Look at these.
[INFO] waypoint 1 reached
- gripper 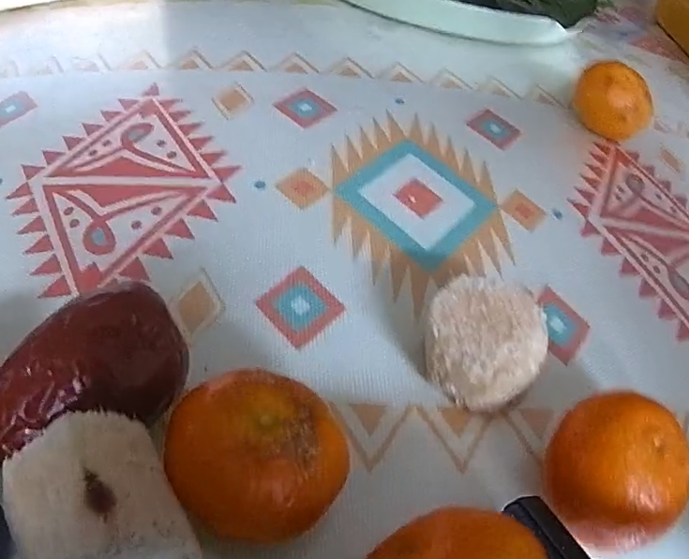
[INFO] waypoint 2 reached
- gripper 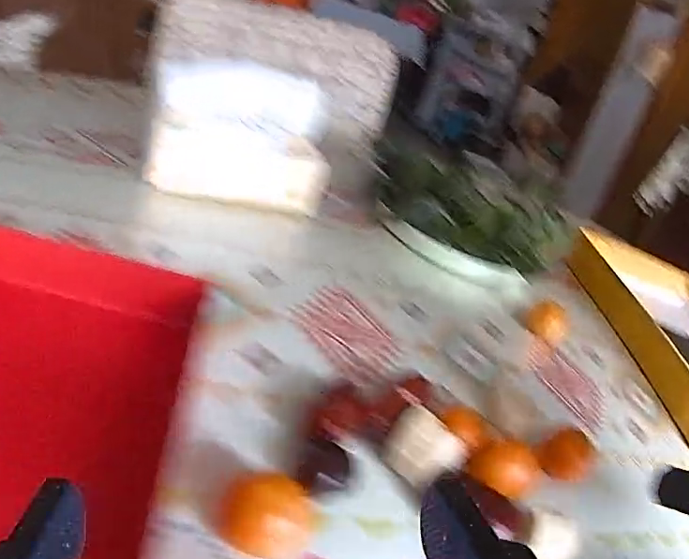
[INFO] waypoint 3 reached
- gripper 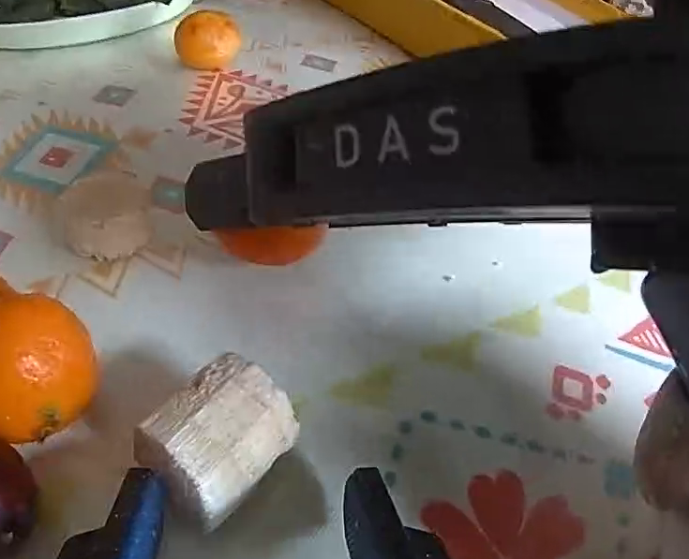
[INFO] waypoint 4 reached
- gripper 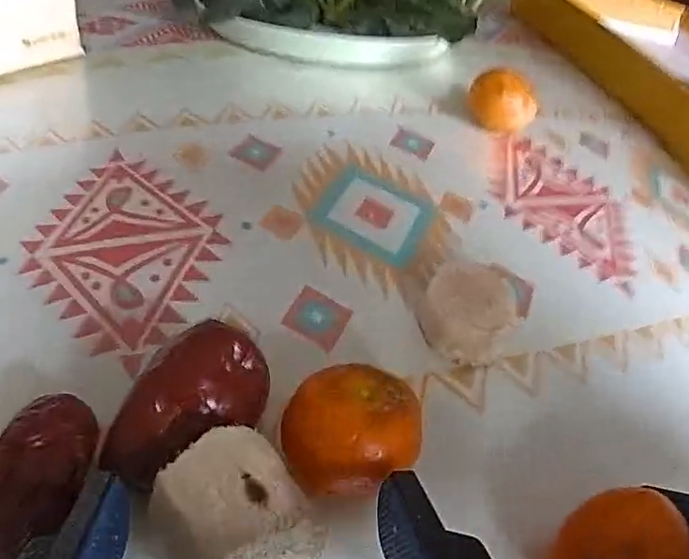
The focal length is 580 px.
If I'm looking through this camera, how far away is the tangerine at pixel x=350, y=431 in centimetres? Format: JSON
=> {"result_cm": 12.2}
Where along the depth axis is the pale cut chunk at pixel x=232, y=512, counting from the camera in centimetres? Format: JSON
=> {"result_cm": 10.0}
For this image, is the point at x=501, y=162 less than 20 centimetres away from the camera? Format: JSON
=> {"result": false}
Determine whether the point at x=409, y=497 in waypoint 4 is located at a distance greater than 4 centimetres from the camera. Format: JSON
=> {"result": true}
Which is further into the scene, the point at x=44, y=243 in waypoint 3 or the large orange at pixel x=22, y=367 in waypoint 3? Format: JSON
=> {"result": "point at x=44, y=243 in waypoint 3"}
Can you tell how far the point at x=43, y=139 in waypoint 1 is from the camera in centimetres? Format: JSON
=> {"result_cm": 17.9}
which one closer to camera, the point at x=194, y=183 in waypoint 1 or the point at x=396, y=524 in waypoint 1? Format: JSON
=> {"result": "point at x=396, y=524 in waypoint 1"}
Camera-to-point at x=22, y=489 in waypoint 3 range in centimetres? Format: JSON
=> {"result_cm": 9.7}
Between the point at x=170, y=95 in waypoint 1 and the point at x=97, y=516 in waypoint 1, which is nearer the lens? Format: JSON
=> {"result": "point at x=97, y=516 in waypoint 1"}
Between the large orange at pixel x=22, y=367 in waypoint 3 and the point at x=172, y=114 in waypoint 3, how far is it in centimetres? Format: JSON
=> {"result_cm": 16.8}
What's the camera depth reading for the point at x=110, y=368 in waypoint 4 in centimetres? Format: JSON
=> {"result_cm": 15.4}
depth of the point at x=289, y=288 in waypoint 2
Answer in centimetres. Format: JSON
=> {"result_cm": 39.2}
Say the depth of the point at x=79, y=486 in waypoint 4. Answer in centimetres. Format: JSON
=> {"result_cm": 10.9}
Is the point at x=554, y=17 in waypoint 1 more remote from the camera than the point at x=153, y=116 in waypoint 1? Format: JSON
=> {"result": true}
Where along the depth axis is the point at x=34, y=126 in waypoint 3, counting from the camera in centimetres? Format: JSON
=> {"result_cm": 23.0}
